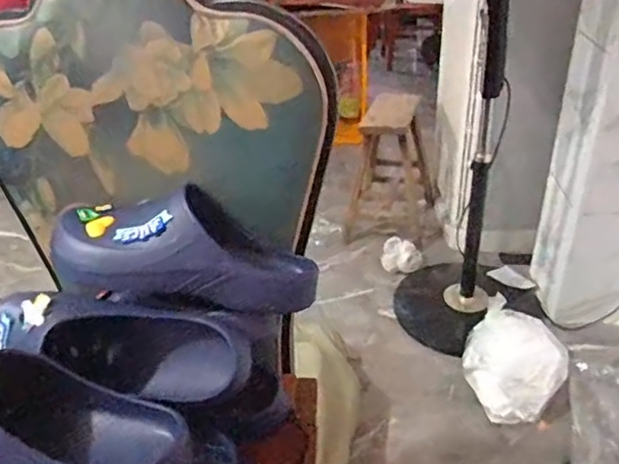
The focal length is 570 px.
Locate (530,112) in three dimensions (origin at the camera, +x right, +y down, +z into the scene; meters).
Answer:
(0.753, -0.409, 1.928)

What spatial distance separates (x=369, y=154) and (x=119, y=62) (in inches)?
55.37

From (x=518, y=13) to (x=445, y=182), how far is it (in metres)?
0.59

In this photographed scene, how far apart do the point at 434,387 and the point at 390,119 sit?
2.620 feet

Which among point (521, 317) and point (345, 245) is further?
point (345, 245)

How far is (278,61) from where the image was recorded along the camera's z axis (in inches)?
22.55

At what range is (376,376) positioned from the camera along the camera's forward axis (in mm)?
1467

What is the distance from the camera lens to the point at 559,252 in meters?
1.55

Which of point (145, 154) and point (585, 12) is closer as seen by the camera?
point (145, 154)

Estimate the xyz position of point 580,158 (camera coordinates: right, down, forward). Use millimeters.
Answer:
(669, -181, 1395)

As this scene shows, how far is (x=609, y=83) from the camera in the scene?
4.136ft

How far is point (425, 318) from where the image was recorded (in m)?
1.62

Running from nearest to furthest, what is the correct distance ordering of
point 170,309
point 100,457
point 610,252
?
point 100,457 → point 170,309 → point 610,252

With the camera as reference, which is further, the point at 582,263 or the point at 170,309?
the point at 582,263

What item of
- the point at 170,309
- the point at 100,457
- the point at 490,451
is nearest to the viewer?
the point at 100,457

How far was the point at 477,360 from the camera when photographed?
132.8 centimetres

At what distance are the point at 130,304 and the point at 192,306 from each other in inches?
2.43

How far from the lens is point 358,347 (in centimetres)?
154.8

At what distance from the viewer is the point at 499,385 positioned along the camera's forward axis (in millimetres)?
1298

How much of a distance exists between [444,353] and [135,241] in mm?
1151

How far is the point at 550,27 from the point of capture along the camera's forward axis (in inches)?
70.66

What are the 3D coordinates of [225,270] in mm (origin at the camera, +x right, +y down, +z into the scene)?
(-86, 40, 583)

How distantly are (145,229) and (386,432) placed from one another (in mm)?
910
